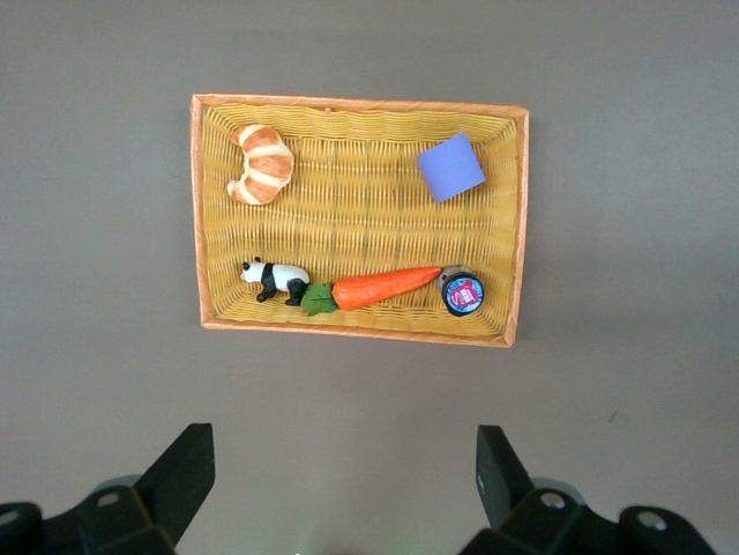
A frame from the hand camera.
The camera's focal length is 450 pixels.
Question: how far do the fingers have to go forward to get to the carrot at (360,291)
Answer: 417 mm.

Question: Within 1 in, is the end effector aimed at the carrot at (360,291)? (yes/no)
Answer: Yes

